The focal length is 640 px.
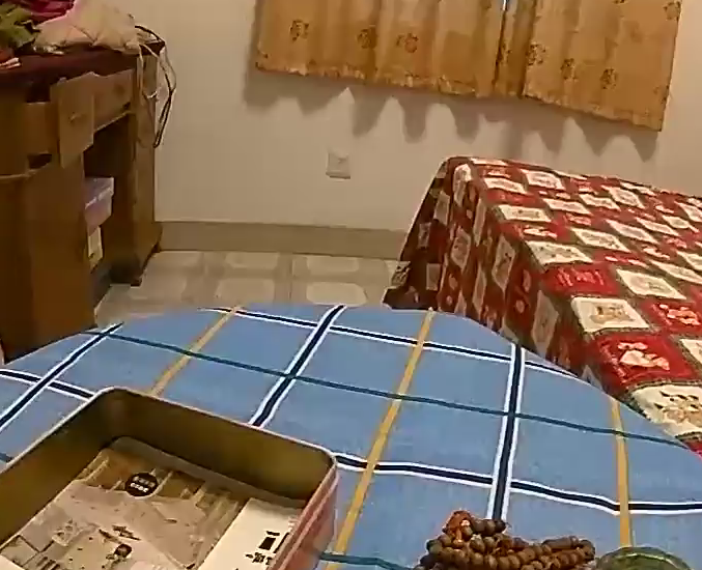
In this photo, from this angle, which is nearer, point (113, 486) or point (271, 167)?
point (113, 486)

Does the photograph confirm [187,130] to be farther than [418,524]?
Yes

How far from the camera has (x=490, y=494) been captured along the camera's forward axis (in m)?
0.354

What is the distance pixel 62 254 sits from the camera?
52.91 inches

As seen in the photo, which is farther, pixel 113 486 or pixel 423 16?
pixel 423 16

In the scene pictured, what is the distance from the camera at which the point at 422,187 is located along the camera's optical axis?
2404 mm

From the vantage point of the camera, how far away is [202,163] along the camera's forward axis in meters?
2.309

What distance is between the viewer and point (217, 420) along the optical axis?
0.335 m

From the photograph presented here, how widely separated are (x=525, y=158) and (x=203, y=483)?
2.235 m

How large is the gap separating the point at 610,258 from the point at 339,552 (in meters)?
0.678

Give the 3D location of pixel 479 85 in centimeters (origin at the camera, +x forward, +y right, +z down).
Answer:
(216.8, 44.3, -72.4)

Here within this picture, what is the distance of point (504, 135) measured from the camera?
7.638 feet

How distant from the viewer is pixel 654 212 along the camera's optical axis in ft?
4.093

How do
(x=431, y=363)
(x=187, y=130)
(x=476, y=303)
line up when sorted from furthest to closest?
1. (x=187, y=130)
2. (x=476, y=303)
3. (x=431, y=363)

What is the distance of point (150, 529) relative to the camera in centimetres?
30.9

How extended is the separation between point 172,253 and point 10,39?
117.9cm

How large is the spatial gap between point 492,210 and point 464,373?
638 millimetres

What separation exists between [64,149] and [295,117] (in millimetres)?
1208

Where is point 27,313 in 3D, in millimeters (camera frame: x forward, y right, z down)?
(1219, -673, 30)

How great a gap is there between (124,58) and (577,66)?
1.508 m

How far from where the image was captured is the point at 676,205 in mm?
1361

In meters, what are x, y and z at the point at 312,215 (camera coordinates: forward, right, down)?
(2.424, -0.144, -0.269)

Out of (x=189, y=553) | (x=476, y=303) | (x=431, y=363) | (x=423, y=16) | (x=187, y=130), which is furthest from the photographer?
(x=187, y=130)
